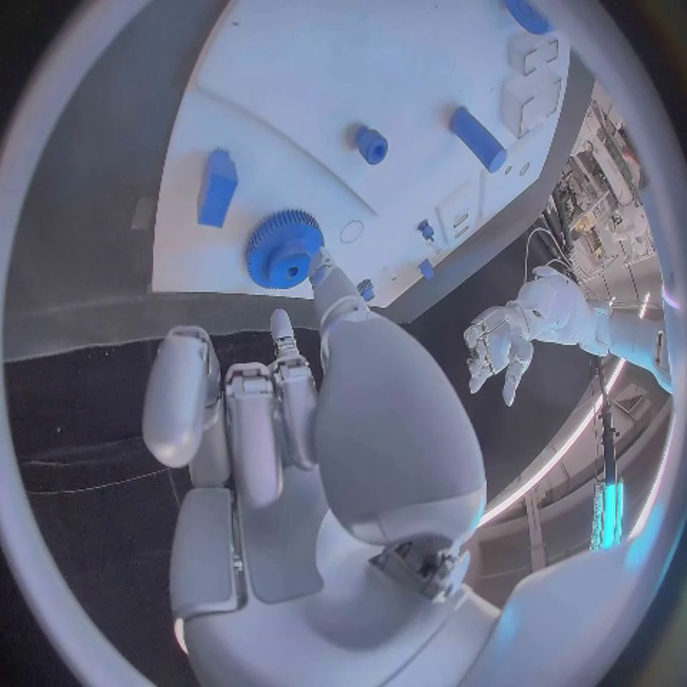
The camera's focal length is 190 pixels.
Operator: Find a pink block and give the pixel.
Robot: no pink block in this image
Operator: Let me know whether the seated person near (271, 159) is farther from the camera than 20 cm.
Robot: no seated person in this image
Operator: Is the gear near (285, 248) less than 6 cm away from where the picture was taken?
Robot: no
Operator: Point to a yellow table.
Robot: yellow table not visible
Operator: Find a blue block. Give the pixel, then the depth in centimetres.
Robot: (218, 188), 5.8 cm
